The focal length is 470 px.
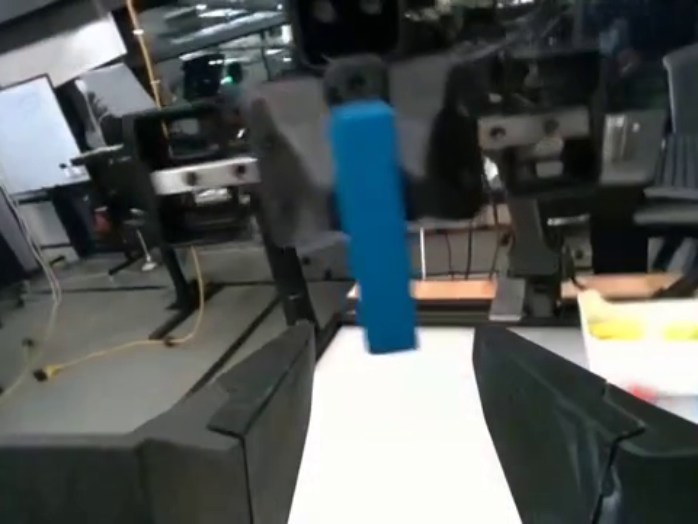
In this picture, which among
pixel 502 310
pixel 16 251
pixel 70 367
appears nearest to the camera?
pixel 502 310

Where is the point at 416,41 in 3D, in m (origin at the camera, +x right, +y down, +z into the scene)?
(0.027, -0.089, 0.189)

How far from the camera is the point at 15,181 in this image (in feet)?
15.665

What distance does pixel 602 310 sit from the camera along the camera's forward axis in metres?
0.666

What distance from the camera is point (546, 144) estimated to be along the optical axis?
0.625 feet

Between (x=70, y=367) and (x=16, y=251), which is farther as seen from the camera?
(x=16, y=251)

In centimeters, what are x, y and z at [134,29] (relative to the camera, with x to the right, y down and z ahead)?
(-192.6, -208.1, 420.1)

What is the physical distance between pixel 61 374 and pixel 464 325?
134.03 inches

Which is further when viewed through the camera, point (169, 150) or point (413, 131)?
point (169, 150)

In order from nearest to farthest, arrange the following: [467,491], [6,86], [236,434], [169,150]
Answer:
1. [236,434]
2. [169,150]
3. [467,491]
4. [6,86]

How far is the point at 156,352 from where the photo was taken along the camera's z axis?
325.4 centimetres

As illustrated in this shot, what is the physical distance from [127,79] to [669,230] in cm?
433.4

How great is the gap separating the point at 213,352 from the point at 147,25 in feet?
10.002

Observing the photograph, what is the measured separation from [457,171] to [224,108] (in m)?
0.091

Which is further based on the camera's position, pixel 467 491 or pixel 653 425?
pixel 467 491

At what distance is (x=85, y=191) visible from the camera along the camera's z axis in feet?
15.877

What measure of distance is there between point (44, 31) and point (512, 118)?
5.678 m

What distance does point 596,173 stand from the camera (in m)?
0.186

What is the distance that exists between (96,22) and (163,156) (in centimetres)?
522.8

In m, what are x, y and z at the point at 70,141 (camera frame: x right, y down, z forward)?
(-2.680, -1.153, 4.492)

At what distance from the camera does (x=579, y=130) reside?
7.19 inches

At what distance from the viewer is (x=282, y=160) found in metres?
0.163

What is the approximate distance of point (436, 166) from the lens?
0.168 meters
